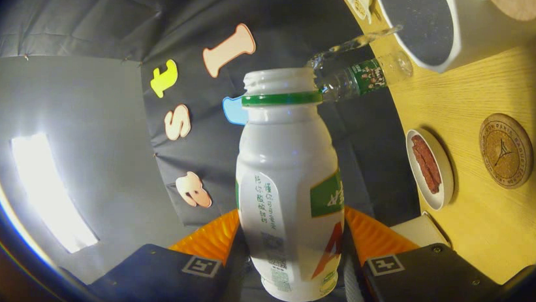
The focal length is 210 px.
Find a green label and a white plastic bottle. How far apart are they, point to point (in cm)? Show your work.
Green label: pixel (328, 193), depth ≈ 8.9 cm
White plastic bottle: pixel (290, 189), depth ≈ 8.2 cm
Offset in the image plane ≈ 1.7 cm
Depth offset = 8.9 - 8.2 = 0.7 cm
Distance = √(offset in the image plane² + depth offset²) = √(1.7² + 0.7²) = 1.8 cm
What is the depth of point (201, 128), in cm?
93.4
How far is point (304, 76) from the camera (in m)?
0.09
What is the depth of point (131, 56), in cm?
87.5
